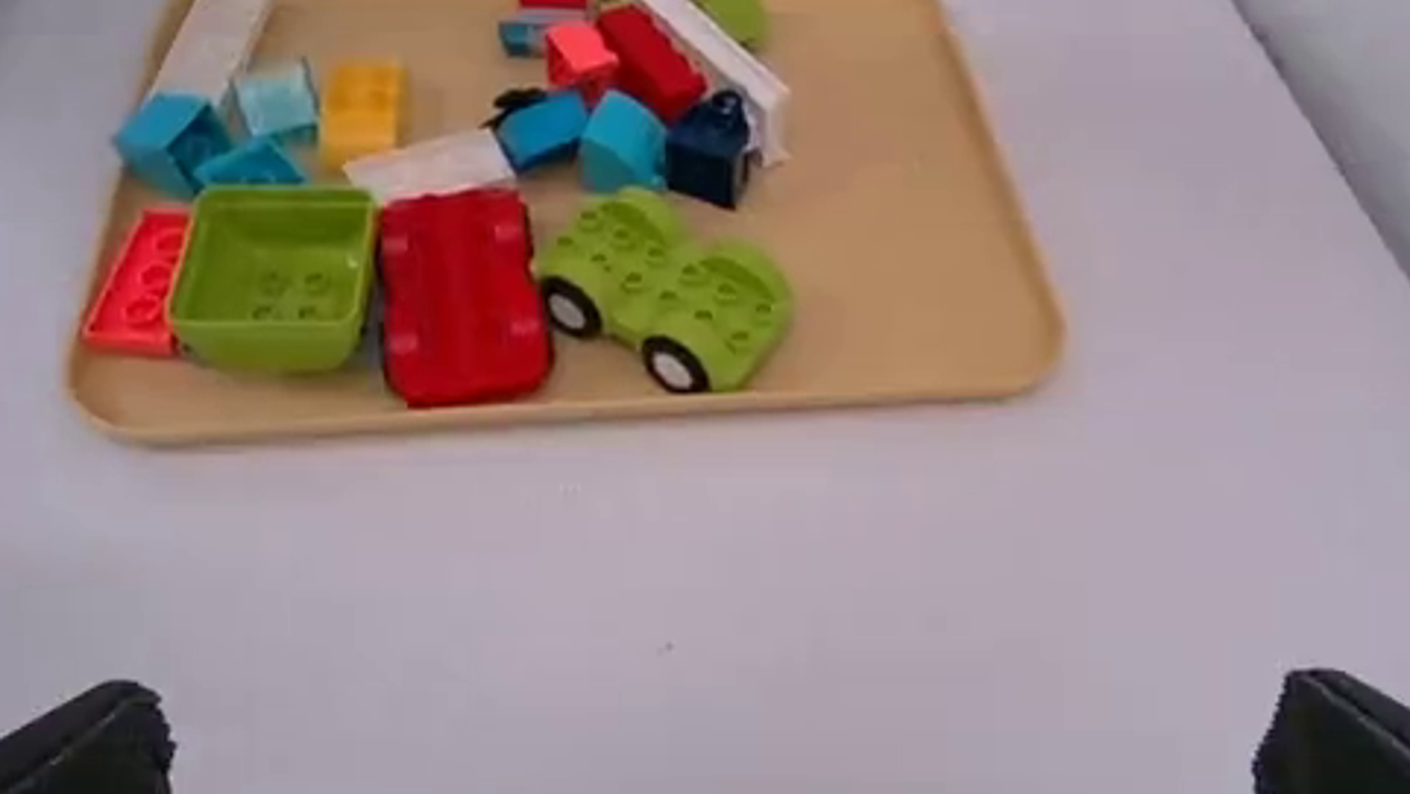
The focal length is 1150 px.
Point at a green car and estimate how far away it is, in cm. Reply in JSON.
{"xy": [702, 309], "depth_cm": 43.6}
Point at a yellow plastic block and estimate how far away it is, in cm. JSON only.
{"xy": [364, 95], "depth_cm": 49.9}
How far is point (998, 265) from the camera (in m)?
0.492
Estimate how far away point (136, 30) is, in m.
0.547
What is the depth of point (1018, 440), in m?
0.441
